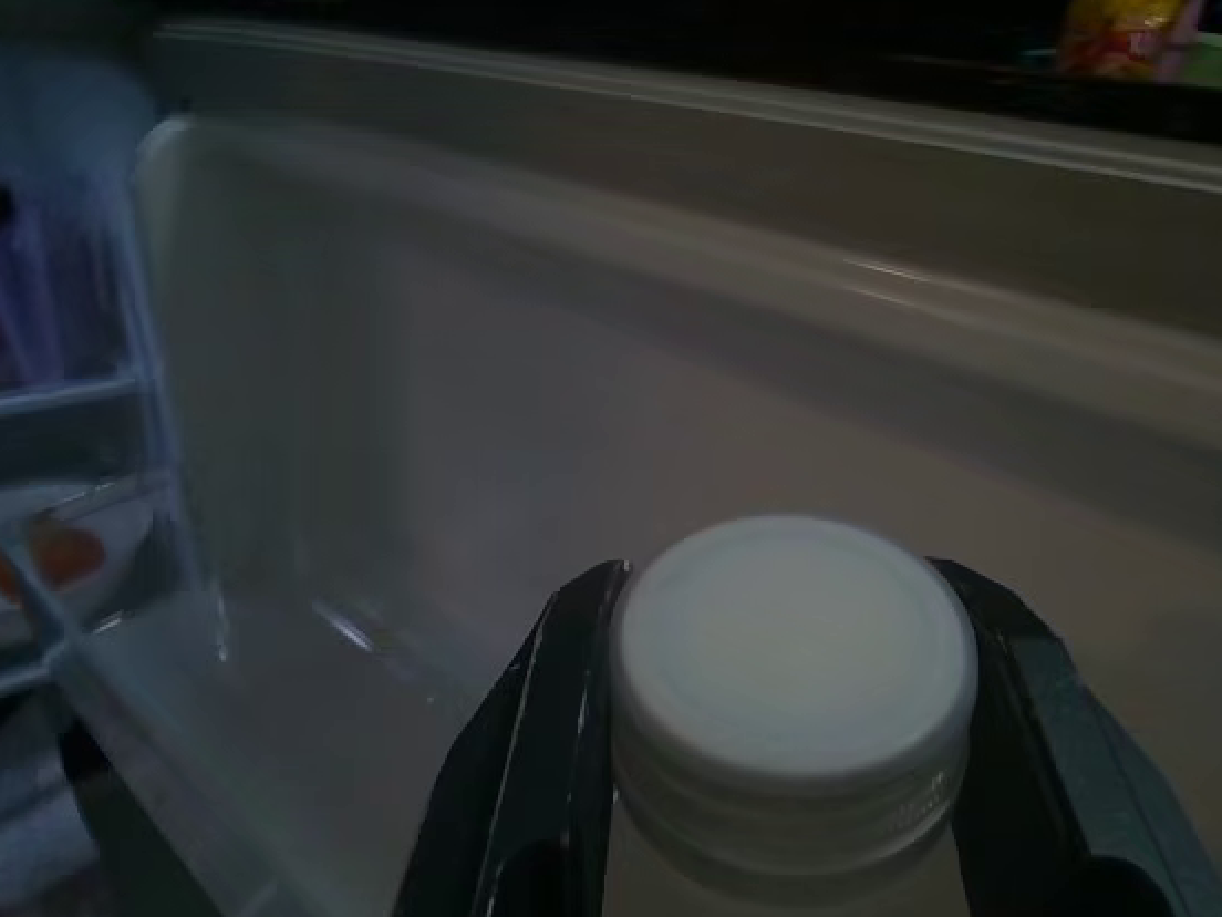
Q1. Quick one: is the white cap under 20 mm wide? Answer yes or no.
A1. No

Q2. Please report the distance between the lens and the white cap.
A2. 83 mm.

